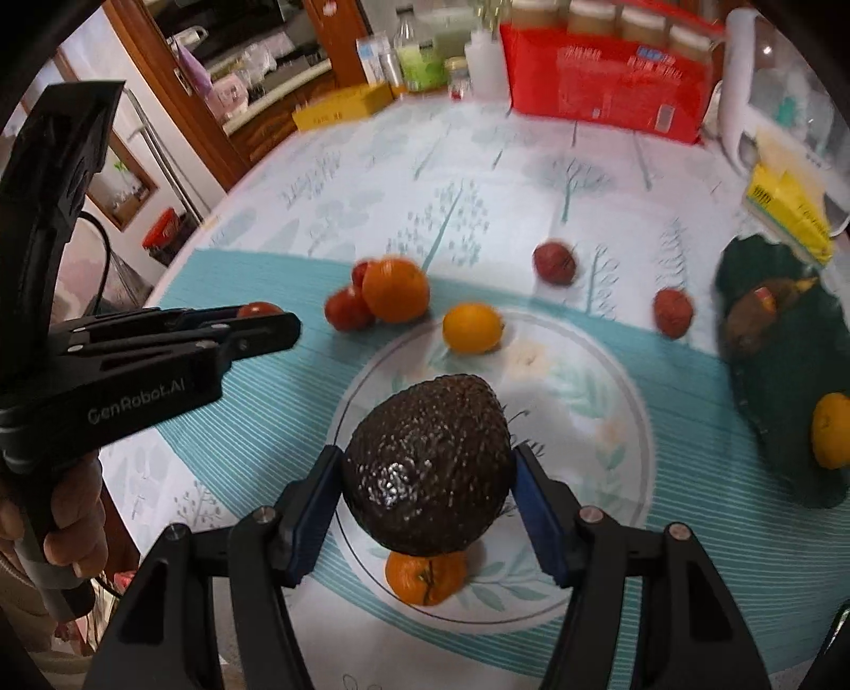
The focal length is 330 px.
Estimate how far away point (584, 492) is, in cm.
15.3
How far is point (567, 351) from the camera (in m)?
0.190
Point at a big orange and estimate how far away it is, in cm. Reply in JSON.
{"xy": [396, 290], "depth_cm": 19.8}
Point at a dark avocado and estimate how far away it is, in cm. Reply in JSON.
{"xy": [431, 467], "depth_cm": 9.4}
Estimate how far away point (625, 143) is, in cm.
27.6
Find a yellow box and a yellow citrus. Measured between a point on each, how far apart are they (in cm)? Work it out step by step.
Yellow box: at (340, 109), depth ≈ 43.3 cm
Yellow citrus: at (472, 328), depth ≈ 18.4 cm
Gap in the image plane ≈ 47.2 cm
Depth gap = 43.3 - 18.4 = 24.9 cm
Total distance = sqrt(gap in the image plane^2 + depth gap^2) = sqrt(47.2^2 + 24.9^2) = 53.4 cm
